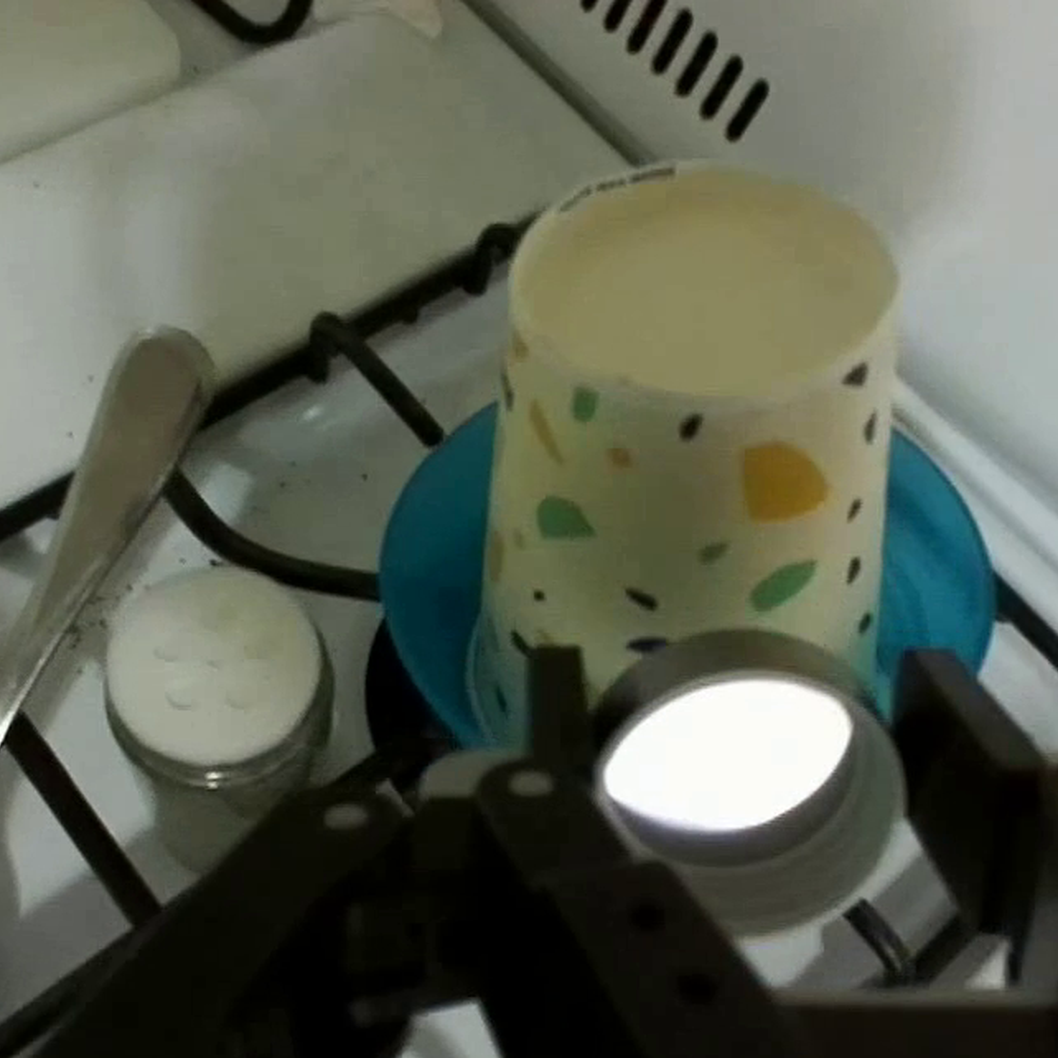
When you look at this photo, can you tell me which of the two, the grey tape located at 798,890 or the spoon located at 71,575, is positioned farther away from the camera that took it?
spoon
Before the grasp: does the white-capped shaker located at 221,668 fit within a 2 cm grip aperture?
No.
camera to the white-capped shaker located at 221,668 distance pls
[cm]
22
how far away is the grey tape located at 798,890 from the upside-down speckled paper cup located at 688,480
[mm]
60
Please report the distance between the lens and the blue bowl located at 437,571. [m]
0.24
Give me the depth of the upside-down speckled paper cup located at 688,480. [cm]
18
